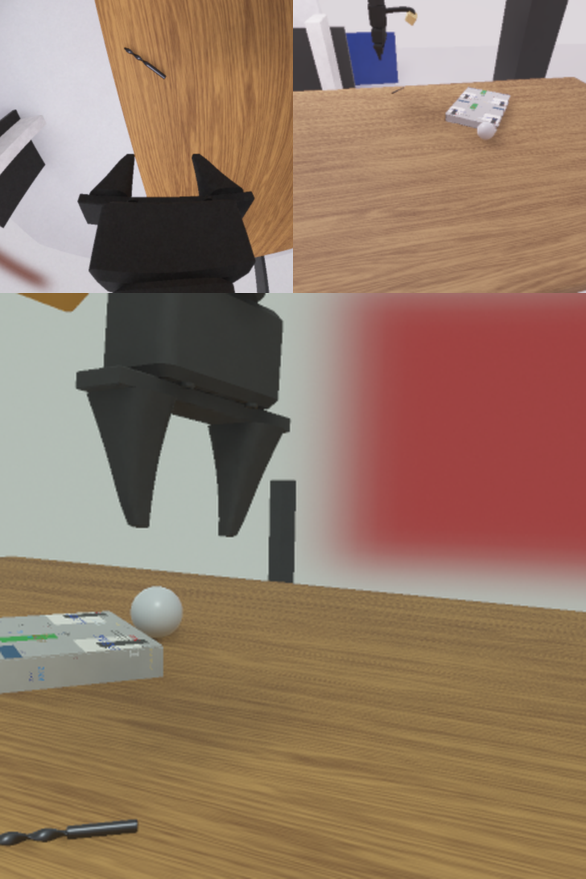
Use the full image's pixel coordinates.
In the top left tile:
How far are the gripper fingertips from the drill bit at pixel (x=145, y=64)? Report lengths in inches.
It measures 5 inches.

